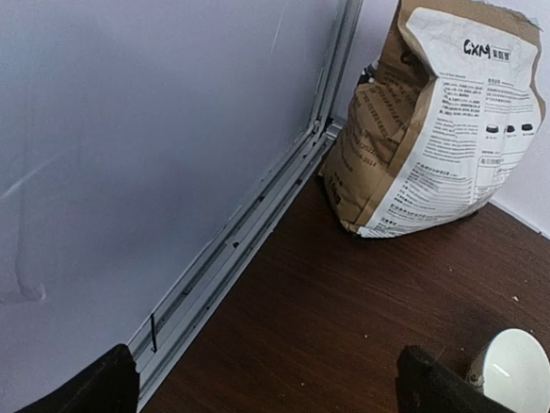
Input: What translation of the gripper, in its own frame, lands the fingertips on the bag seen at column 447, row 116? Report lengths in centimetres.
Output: right: 16.7, up: 5.6, forward: 20.3
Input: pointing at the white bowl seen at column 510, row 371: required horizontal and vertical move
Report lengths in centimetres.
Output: right: 26.5, down: 17.6
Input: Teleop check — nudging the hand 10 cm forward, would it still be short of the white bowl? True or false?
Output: false
